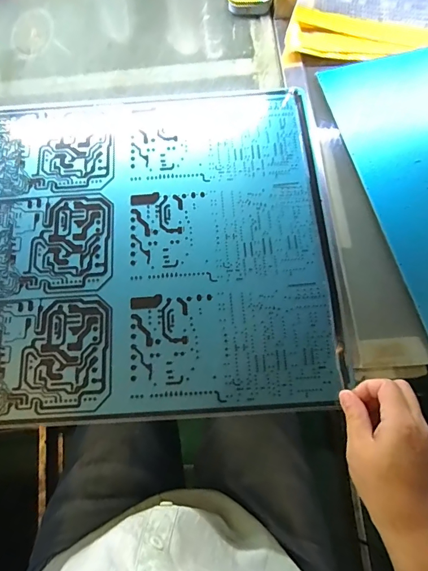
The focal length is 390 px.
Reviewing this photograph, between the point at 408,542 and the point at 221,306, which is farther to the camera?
the point at 221,306

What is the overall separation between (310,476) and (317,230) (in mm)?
301

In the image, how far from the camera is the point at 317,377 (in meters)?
0.407

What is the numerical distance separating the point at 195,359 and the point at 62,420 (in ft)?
0.491

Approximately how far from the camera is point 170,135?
488 millimetres

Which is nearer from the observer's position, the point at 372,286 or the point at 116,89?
the point at 372,286

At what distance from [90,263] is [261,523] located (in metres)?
0.351

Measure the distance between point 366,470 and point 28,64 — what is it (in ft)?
2.099

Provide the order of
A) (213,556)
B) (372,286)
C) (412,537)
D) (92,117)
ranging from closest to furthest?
1. (412,537)
2. (213,556)
3. (372,286)
4. (92,117)

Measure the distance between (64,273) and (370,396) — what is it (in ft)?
1.146

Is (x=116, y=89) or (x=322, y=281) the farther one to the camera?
(x=116, y=89)

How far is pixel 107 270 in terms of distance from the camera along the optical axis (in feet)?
1.441

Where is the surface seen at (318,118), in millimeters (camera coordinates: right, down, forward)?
(133, -213, 494)

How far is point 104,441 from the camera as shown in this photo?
0.500 meters

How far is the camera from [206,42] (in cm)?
68.8

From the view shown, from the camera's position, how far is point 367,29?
53.2 centimetres

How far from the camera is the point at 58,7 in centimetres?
62.6

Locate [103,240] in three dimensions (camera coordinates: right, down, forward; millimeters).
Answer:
(-131, -53, 450)

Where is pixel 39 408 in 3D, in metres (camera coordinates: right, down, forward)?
(-0.179, 0.126, 0.394)

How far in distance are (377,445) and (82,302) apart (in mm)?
321

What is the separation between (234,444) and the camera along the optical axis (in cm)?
50.4

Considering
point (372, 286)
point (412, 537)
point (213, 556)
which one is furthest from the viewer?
point (372, 286)

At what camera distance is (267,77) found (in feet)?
1.709
